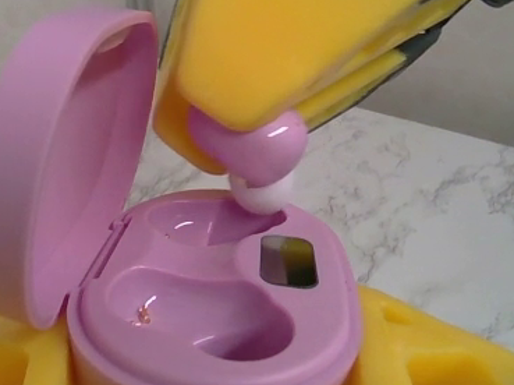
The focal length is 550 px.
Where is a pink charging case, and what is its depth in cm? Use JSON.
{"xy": [215, 315], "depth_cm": 8.3}
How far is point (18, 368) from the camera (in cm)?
7.6
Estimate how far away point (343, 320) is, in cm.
7.7
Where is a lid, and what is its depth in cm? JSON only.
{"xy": [16, 193], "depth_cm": 6.4}
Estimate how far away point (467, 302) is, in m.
0.47
